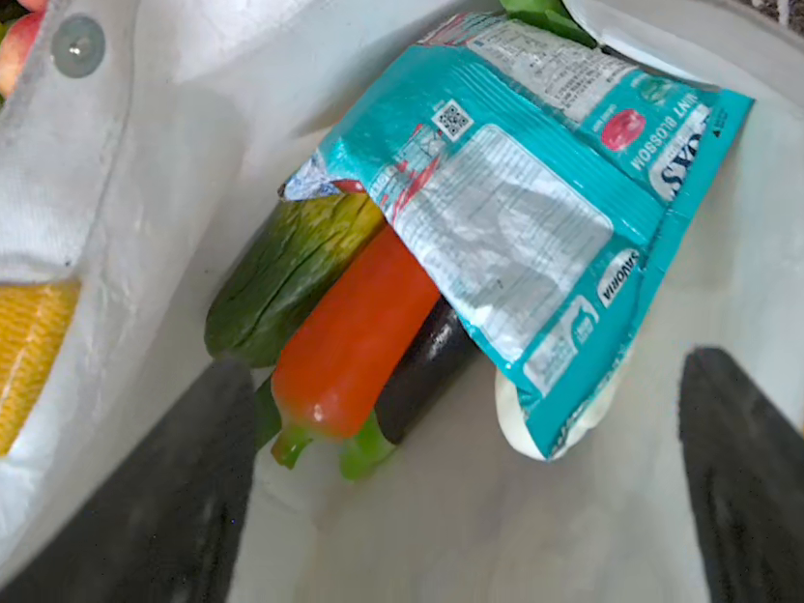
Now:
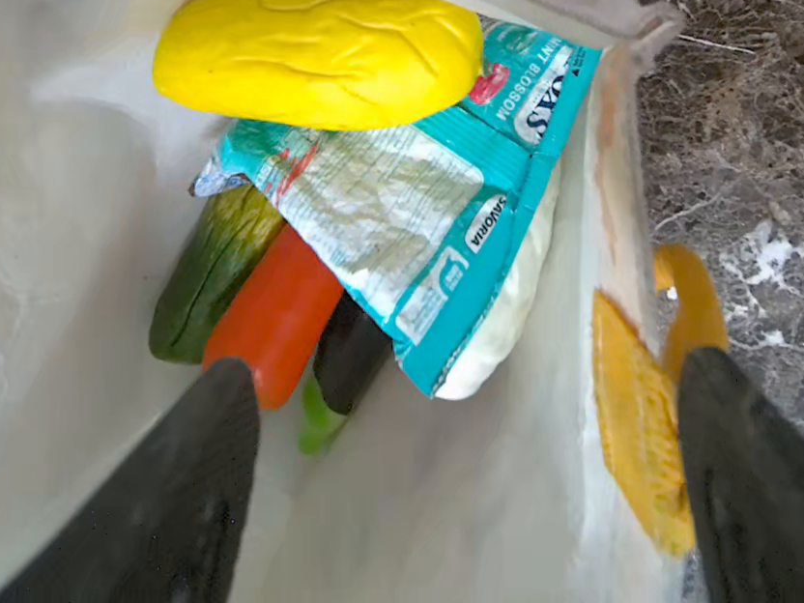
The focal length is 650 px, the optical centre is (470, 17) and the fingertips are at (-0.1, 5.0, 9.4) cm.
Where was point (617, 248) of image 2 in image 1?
out of view
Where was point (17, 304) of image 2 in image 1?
[128, 316]
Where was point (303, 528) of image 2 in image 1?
[335, 562]
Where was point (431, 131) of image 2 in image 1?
[557, 168]
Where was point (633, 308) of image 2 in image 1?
out of view
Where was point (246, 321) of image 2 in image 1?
[328, 338]
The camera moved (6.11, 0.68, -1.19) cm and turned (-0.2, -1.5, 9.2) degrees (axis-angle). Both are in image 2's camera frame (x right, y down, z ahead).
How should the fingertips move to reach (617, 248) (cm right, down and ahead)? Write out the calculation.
Same point in image 1: out of view, so can't triangulate
Depth by eye ~ 12.6 cm
Right of the camera ~ 2.8 cm
Down from the camera ~ 4.2 cm
Offset = (right, down, depth) - fingertips = (2.8, 4.2, 12.6) - (-0.1, 5.0, 9.4) = (2.9, -0.8, 3.2) cm
Would closing now pinch that exact spot? no
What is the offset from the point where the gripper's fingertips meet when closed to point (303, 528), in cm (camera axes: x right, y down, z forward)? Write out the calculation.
Same point in image 1: (335, 562)
Lens distortion: small
Corrected for the turn = (335, 562) rotated by (0.2, 1.5, -9.2) degrees = (441, 569)
Parallax in x = 441 - 303 = 138 px
Pixels from centre = 441 - 470 = -29 px
Depth = (focal length * move right - pixels from centre * move ahead) / parallax = (650 * 6.11 - (-29) * (-1.19)) / 138 = (3971.5 - 34.51) / 138 = 3936.99 / 138 = 28.5 cm
Right of the camera ~ -7.4 cm
Down from the camera ~ 21.0 cm
Offset = (right, down, depth) - fingertips = (-7.4, 21.0, 28.5) - (-0.1, 5.0, 9.4) = (-7.3, 16.0, 19.1) cm
Would closing now pinch that exact spot? no
